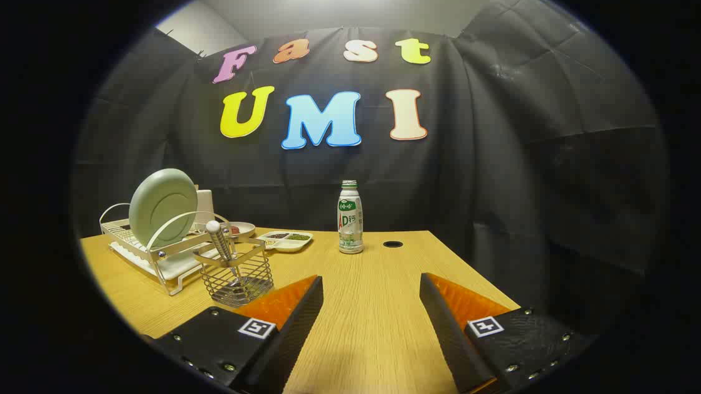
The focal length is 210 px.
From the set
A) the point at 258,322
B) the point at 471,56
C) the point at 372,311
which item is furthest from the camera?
the point at 471,56

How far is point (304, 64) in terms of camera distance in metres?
0.79

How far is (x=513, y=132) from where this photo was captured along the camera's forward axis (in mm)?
518

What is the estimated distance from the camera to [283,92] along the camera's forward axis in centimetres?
79.2

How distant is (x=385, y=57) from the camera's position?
30.56 inches

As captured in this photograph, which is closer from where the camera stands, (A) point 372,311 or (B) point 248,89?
(A) point 372,311

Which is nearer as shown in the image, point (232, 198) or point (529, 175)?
point (529, 175)

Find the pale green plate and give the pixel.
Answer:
(162, 207)

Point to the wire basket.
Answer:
(236, 277)

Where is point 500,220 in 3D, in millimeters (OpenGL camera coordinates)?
(517, -97, -572)

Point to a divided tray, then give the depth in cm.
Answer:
(286, 239), 53.7 cm

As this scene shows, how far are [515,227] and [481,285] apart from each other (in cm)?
43.9

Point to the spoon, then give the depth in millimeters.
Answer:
(221, 245), 175 millimeters

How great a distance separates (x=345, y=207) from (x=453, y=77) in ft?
2.90

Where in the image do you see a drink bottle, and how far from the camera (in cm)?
(350,218), 45.7 cm

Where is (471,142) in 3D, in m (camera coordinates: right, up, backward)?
(0.487, 0.259, -0.705)

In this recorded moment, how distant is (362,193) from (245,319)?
28.79 inches

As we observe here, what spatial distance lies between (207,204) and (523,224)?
1.09 metres

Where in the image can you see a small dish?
(241,228)

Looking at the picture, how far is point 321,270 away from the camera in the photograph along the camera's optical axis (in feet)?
1.19

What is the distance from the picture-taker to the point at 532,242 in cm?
43.6

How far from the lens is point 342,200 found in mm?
462

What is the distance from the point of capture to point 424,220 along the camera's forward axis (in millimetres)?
781
